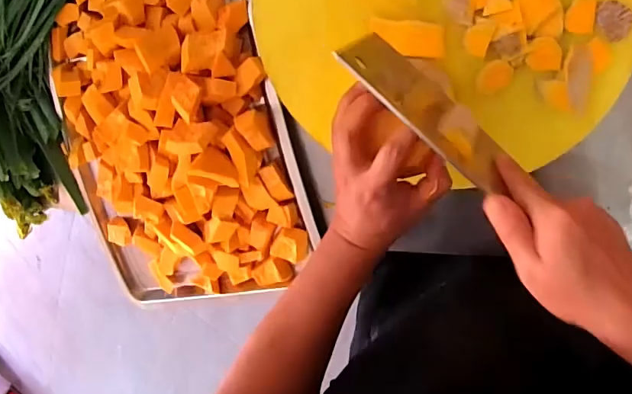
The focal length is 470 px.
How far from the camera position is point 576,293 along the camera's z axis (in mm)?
264

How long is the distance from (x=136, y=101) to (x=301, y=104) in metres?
0.216

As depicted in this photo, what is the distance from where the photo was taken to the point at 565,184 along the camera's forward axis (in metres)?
0.495

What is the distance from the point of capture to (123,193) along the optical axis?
0.624m

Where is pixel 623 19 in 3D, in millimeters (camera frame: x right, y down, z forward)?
(293, -180, 367)

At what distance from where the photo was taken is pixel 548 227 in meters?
0.278

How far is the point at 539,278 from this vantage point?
0.280 m

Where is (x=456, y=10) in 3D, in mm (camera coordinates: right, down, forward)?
(129, -182, 417)

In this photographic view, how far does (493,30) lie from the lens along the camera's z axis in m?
0.411

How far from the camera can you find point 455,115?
0.362 m

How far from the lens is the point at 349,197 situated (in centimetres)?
40.2

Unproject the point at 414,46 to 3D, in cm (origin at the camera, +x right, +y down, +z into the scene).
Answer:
(9.3, -15.0, 44.4)

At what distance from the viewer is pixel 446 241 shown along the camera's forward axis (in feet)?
1.827
